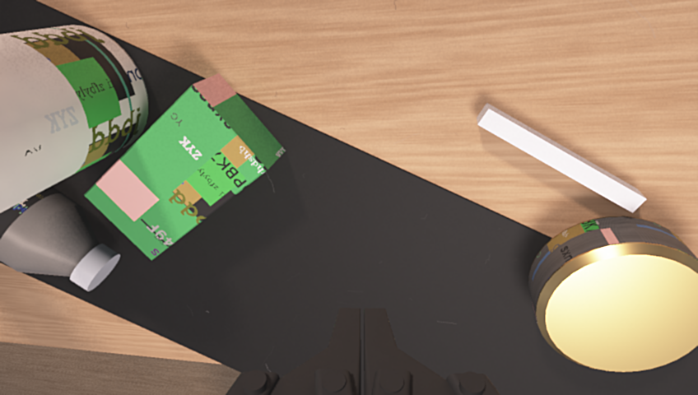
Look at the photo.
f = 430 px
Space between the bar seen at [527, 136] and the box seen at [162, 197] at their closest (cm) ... 11.0 cm
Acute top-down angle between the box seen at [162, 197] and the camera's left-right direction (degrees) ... 40°
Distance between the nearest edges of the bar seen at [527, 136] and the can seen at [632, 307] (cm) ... 0.5 cm
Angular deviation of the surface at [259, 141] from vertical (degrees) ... 0°
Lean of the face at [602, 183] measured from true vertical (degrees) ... 90°
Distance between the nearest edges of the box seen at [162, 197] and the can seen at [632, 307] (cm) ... 15.9 cm
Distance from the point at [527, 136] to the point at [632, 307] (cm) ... 10.2 cm
